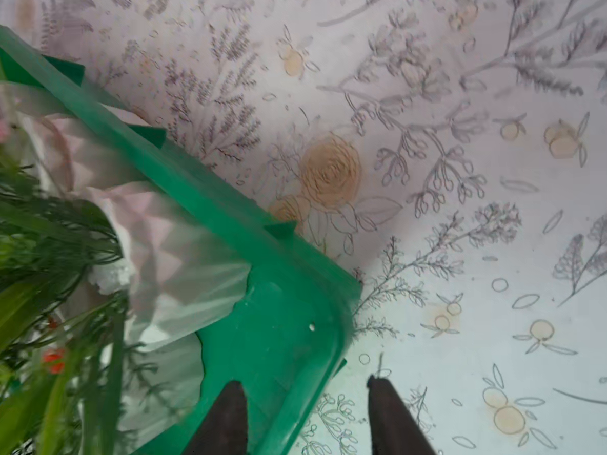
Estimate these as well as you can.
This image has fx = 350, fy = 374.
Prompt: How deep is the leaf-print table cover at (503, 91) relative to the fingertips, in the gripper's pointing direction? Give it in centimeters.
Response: 9.6 cm.

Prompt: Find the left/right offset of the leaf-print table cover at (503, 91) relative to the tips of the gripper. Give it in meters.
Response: 0.087 m to the right.

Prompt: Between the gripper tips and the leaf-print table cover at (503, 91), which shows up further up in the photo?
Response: The leaf-print table cover at (503, 91).

